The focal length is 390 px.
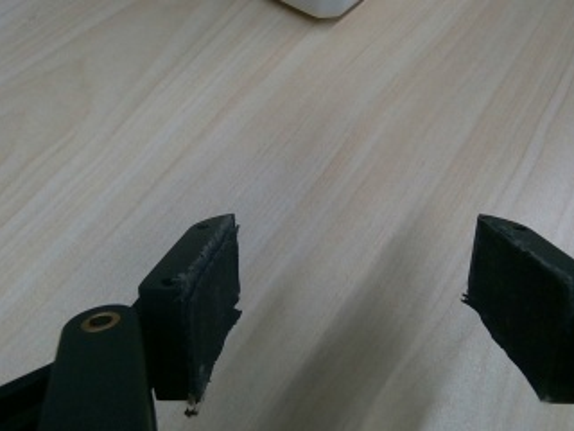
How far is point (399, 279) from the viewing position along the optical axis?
0.432 ft

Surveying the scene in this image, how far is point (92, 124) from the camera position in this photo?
0.510ft

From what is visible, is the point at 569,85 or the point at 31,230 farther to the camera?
the point at 569,85

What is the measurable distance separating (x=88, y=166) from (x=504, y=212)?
6.13 inches

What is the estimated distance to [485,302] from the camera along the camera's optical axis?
0.088 m

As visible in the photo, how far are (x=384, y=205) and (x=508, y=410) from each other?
0.077 m

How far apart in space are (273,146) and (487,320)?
9.7cm

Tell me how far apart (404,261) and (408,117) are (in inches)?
2.38

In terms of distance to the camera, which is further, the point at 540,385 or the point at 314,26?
the point at 314,26

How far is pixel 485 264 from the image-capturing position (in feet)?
0.290

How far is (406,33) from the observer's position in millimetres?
171

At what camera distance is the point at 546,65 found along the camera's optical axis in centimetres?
16.4

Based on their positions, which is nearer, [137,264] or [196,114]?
[137,264]

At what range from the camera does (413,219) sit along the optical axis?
0.139 meters

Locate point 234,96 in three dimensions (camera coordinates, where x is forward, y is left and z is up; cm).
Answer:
(15.9, 2.1, 4.8)

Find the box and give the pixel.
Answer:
[318, 6]

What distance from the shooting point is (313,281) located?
0.132 m

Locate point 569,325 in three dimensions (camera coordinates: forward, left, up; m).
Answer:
(0.063, -0.049, -0.019)
